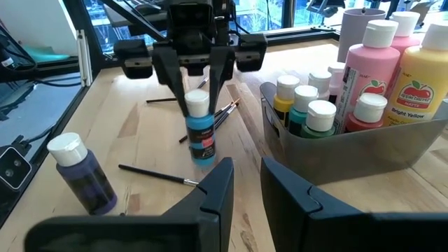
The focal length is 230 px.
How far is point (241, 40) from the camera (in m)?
0.281
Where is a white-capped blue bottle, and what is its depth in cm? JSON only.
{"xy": [199, 120], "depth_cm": 25.5}
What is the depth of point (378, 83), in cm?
24.7
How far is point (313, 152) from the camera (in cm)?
24.0
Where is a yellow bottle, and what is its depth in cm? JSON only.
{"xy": [421, 88], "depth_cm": 23.2}
